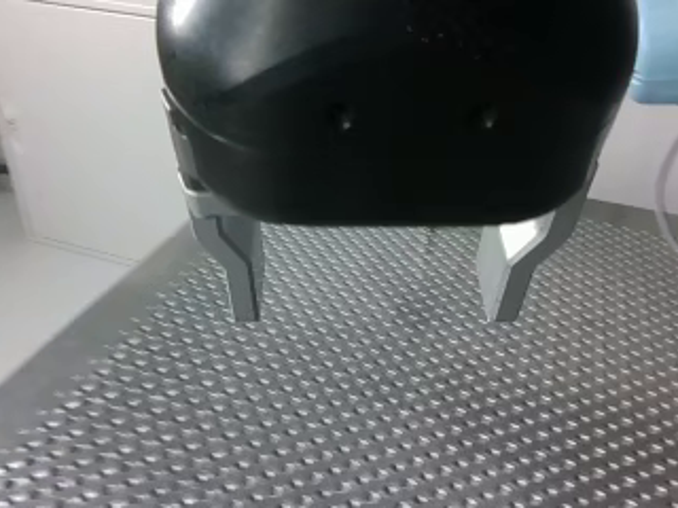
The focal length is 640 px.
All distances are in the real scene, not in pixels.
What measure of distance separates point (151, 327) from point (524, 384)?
317 millimetres

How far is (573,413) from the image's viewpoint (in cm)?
49.7

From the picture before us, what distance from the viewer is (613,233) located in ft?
2.455

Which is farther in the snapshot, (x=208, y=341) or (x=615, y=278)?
(x=615, y=278)

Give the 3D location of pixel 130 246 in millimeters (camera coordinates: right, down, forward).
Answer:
(-584, -21, 1794)

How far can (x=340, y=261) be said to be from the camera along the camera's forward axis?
660 millimetres

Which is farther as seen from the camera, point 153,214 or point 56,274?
point 56,274

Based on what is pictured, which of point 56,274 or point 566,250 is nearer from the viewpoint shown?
point 566,250

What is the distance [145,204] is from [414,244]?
116.7 centimetres

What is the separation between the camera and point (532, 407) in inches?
19.63

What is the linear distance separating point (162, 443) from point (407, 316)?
24.7cm

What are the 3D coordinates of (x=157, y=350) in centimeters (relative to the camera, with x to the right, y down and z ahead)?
(-15.0, 8.0, 52.9)

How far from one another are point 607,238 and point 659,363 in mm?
218

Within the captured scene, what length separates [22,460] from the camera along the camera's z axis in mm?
425

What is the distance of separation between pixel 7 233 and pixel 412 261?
1.723m

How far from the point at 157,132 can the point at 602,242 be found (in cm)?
115.1

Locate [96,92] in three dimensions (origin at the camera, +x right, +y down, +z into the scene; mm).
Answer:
(-586, -391, 1563)

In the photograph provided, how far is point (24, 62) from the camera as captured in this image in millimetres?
1582

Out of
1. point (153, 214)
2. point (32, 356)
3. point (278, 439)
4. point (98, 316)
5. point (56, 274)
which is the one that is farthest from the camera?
point (56, 274)

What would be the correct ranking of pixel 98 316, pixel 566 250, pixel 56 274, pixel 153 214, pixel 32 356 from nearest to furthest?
pixel 32 356, pixel 98 316, pixel 566 250, pixel 153 214, pixel 56 274

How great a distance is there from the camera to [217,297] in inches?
23.41

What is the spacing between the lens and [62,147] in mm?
1687

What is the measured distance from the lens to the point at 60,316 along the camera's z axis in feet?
5.483
